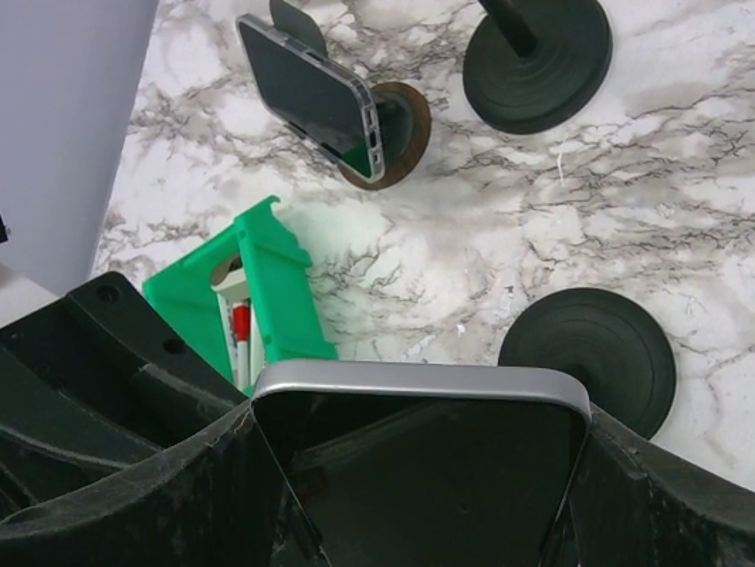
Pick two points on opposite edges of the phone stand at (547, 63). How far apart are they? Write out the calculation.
Actual size ≈ 11.1 cm
Edges: (464, 63), (609, 63)
Apparent size = 609 − 464 = 145 px
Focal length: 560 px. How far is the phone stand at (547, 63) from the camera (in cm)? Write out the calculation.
Depth = focal length × actual size ÷ apparent size = 560 × 11.1 ÷ 145 = 42.9 cm
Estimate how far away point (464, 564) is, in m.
0.165
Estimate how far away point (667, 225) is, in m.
0.358
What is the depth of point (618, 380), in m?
0.338
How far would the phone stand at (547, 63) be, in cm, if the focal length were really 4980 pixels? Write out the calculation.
Depth = focal length × actual size ÷ apparent size = 4980 × 11.1 ÷ 145 = 381.2 cm
